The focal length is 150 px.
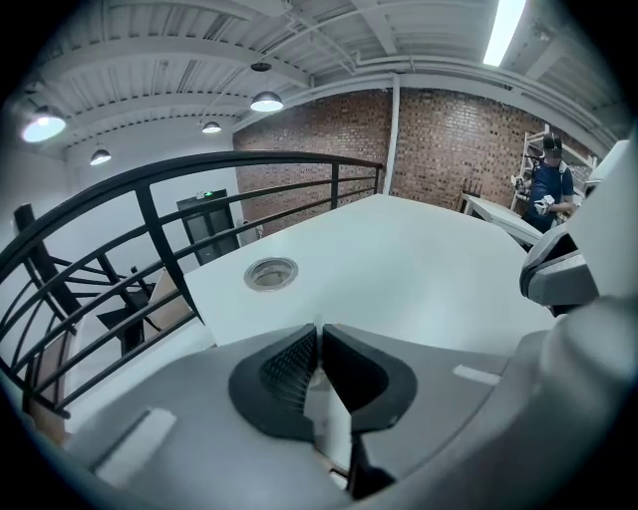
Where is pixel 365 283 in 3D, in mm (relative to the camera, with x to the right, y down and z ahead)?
(52, 35, 165)

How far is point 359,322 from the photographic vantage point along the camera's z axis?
4.82 inches

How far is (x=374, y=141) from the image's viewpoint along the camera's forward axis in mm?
2362

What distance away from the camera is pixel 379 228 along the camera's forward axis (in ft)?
1.000

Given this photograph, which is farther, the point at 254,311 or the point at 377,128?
the point at 377,128

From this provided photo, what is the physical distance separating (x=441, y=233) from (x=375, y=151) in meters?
2.933

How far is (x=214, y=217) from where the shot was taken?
508.4cm

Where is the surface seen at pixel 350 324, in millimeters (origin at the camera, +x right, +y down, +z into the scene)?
(26, 62, 120)

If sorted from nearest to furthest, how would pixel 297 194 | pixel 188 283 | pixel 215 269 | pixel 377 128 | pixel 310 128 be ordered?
1. pixel 188 283
2. pixel 215 269
3. pixel 377 128
4. pixel 310 128
5. pixel 297 194

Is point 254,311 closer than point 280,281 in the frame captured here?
Yes

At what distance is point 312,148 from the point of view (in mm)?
3119

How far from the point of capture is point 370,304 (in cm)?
13.9

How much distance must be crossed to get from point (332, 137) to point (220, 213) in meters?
4.959

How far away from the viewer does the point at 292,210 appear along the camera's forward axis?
3.568 ft

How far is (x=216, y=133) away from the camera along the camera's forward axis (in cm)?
379.6

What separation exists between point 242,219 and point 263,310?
6.747m

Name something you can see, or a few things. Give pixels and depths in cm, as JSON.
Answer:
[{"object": "round port", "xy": [271, 273], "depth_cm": 17.6}]
